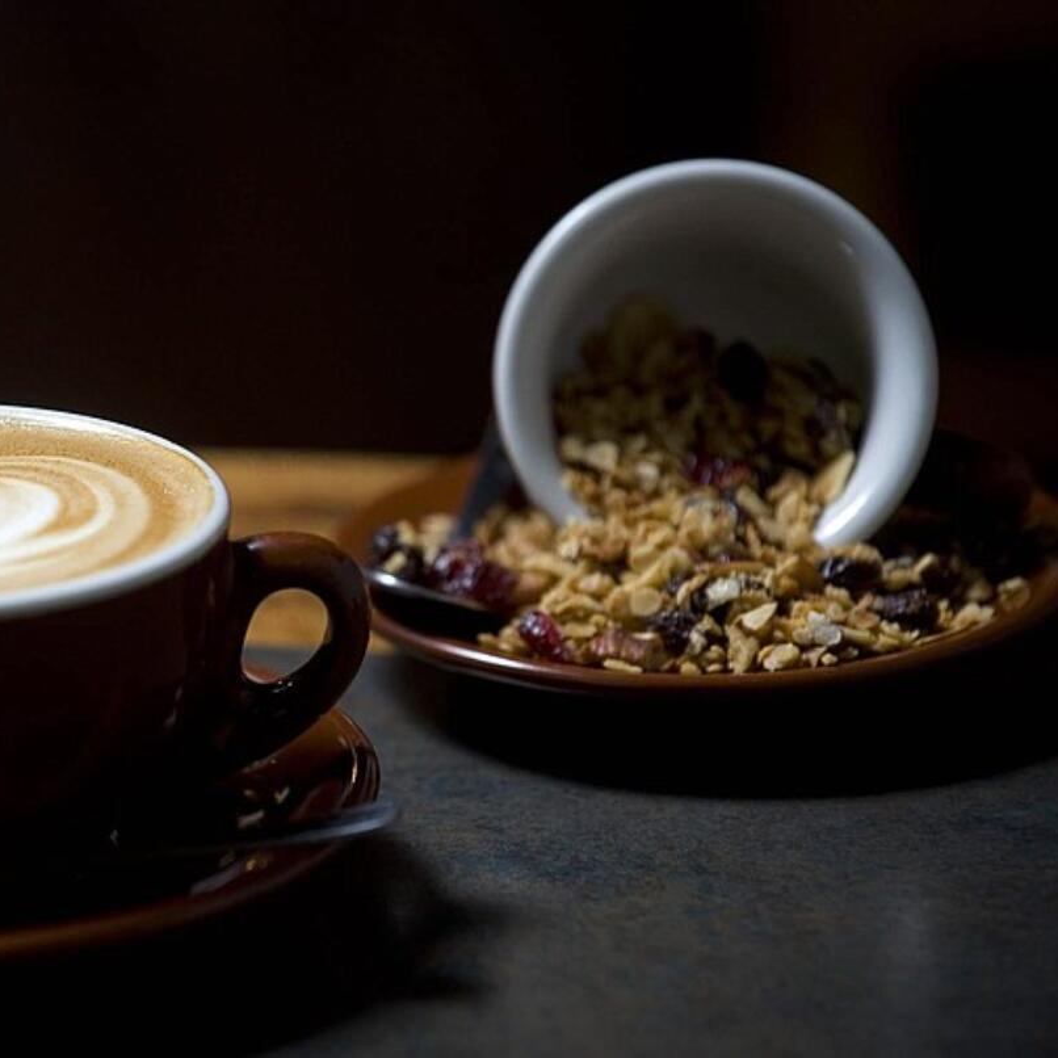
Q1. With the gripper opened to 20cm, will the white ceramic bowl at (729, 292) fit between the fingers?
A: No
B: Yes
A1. B

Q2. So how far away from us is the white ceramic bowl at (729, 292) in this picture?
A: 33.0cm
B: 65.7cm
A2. B

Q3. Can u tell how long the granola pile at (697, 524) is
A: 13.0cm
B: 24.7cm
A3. A

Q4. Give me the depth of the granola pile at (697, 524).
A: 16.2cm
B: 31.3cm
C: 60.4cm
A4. C

